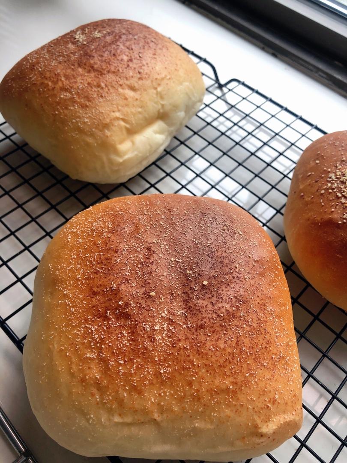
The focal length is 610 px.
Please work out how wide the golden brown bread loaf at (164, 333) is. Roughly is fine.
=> Around 12 cm across.
